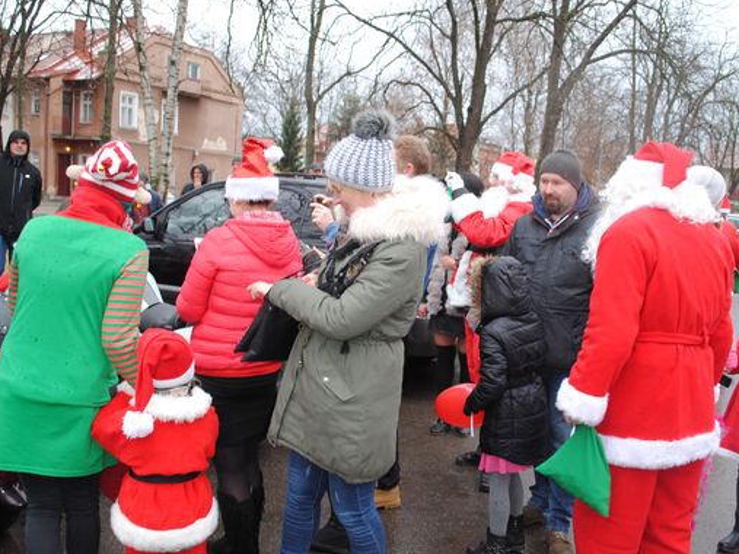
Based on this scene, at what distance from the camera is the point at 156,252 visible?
657cm

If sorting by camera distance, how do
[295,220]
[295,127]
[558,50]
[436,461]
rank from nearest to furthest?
1. [436,461]
2. [295,220]
3. [558,50]
4. [295,127]

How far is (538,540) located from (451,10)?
9852 mm

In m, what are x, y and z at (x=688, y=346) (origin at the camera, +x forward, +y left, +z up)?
(2.61, -1.19, -0.26)

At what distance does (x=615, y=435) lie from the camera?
2.62m

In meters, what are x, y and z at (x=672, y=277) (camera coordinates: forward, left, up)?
(2.52, -1.08, 0.00)

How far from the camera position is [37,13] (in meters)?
18.5

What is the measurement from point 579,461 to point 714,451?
0.64 m

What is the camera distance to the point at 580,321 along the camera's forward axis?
3.61 meters

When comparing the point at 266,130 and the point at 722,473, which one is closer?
the point at 722,473

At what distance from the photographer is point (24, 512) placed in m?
3.75

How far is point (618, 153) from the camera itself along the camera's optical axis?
130ft

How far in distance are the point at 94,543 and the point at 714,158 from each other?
46.8 m

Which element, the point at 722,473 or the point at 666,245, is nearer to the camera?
the point at 666,245

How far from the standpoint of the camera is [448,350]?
5642 mm

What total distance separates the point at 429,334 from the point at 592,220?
261 centimetres

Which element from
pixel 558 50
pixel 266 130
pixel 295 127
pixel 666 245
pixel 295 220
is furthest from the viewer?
pixel 266 130

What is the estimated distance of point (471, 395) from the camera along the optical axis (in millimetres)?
3471

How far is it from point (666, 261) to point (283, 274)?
5.19ft

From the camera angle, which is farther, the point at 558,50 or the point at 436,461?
the point at 558,50

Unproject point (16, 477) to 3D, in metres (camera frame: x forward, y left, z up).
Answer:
(3.35, 1.62, -0.92)

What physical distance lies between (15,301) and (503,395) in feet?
7.18

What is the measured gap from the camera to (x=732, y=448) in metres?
3.92
